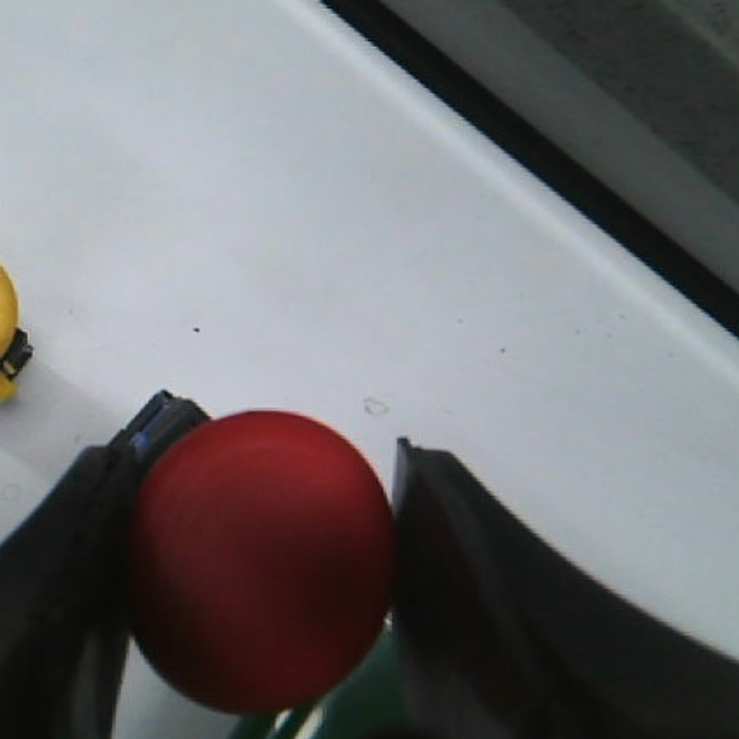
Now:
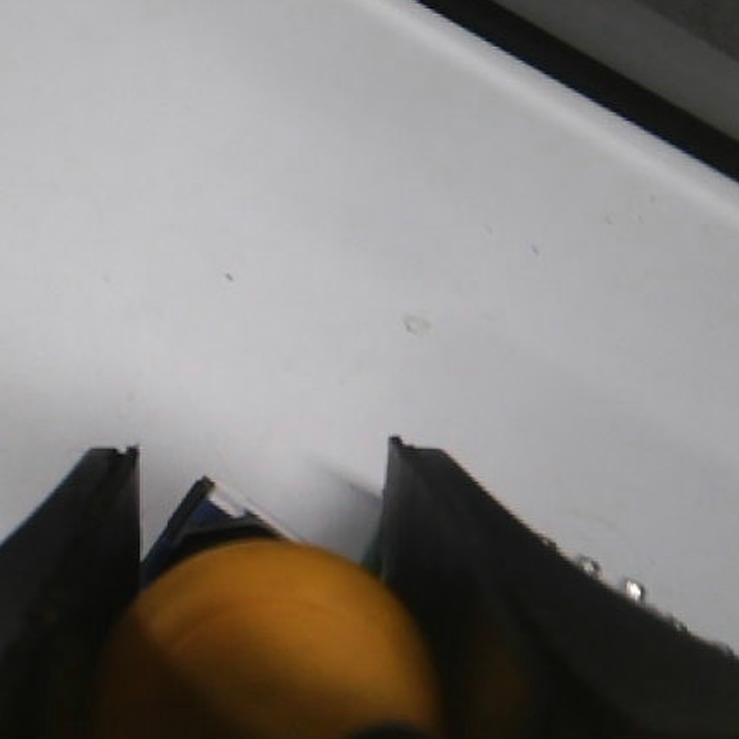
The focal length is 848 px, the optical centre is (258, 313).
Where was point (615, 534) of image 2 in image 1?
hidden
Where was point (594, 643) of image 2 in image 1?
on the gripper
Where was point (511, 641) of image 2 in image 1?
on the gripper
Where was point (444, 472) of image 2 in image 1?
on the gripper
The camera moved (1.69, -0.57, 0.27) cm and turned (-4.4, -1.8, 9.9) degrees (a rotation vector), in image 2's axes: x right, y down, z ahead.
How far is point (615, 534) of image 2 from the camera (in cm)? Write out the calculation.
Same point in image 1: hidden, so can't triangulate
Depth ≈ 30.7 cm
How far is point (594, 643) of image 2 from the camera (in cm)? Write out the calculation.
Same point in image 1: it moves with the camera, so can't triangulate
Depth ≈ 6.6 cm
